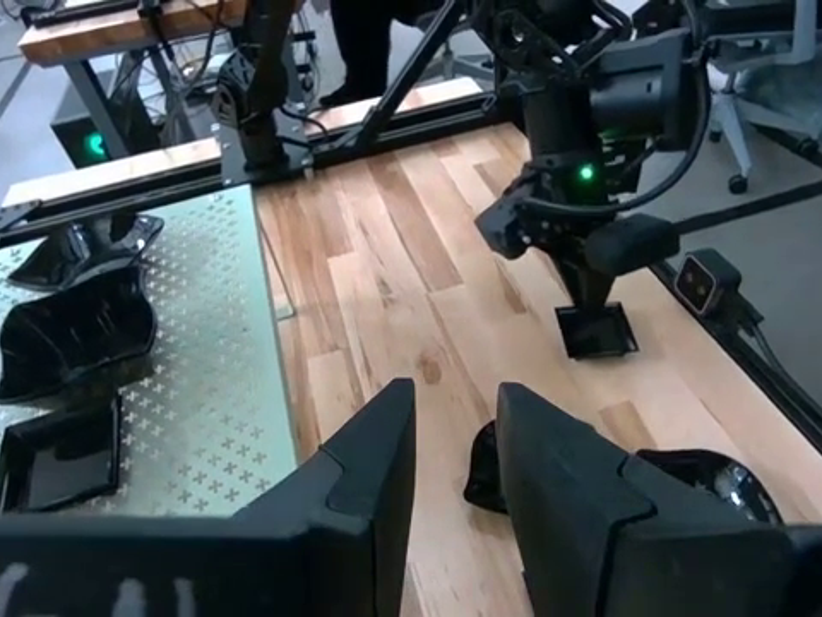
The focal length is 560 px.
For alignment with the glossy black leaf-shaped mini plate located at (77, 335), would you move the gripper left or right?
left
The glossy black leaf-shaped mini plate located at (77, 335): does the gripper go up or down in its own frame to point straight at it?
down
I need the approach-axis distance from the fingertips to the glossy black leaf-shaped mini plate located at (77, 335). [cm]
~23.9 cm
